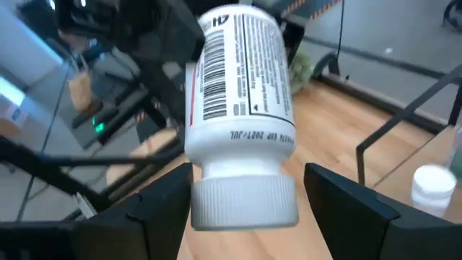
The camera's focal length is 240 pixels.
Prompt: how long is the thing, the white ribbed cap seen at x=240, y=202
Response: 4.1 centimetres

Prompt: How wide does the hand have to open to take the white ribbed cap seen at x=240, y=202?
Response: 1.8 centimetres

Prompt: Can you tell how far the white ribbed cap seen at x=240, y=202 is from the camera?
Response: 8.2 centimetres

